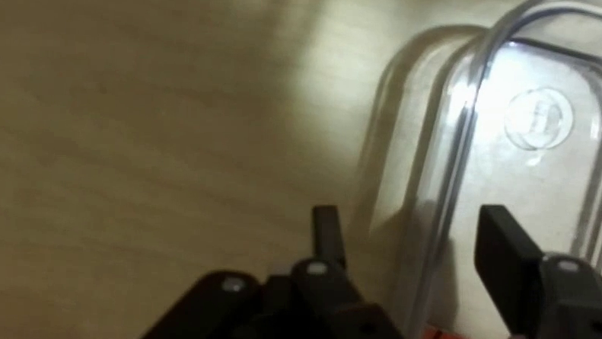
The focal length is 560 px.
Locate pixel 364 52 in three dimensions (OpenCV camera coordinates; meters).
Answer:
(0.022, -0.040, 0.191)

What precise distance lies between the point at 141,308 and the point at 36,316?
0.115 ft

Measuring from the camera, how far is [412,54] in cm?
19.2

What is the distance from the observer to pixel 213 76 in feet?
0.618

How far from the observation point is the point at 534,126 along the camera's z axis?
196 millimetres

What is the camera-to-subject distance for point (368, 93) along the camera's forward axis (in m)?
0.192

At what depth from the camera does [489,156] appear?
0.195 meters

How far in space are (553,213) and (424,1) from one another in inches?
3.46

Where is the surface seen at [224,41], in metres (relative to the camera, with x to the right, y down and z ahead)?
(-0.026, -0.043, 0.188)

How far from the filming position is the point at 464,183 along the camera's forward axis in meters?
0.195

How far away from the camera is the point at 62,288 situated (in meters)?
0.189

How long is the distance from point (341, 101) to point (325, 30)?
0.024m

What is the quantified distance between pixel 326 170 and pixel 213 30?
60 millimetres

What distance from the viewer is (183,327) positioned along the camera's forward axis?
10.4cm

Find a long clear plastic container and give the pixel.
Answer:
(541, 190)
